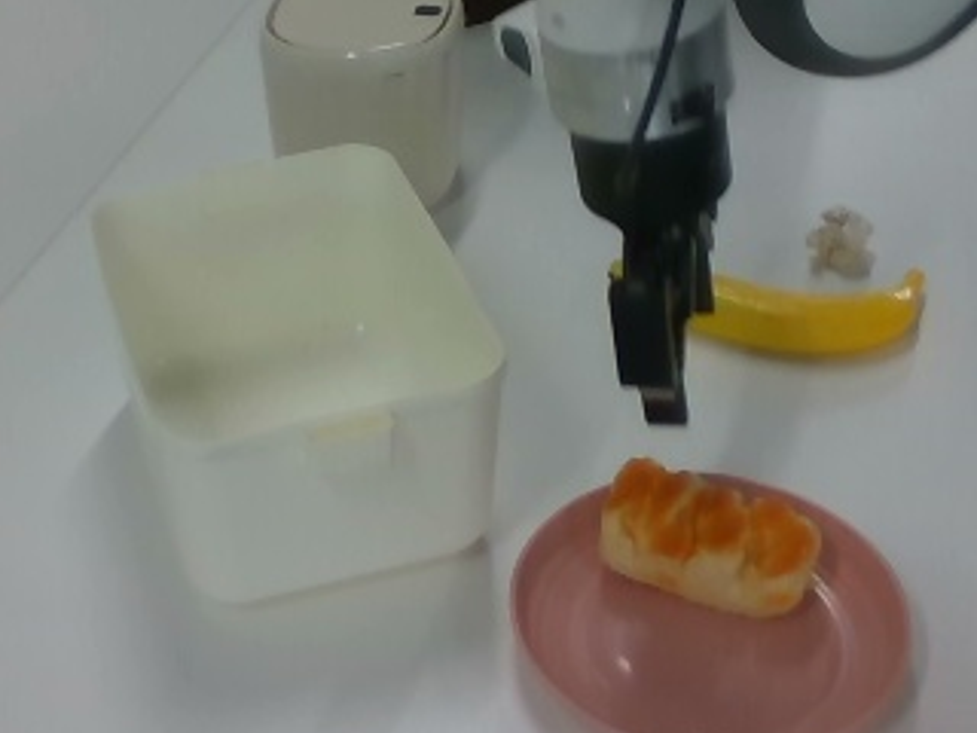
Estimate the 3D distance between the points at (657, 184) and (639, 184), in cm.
0.8
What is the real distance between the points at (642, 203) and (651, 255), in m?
0.03
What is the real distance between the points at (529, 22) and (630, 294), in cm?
13.7
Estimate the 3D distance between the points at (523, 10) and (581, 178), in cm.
8.7
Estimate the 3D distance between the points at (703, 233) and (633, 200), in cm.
8.7
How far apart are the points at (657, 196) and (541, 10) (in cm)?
10.6
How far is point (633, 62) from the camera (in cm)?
82.6
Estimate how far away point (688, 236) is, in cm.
91.4
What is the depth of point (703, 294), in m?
1.00
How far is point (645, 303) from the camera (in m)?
0.88
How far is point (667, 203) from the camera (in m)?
0.88
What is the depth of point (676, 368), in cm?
91.4
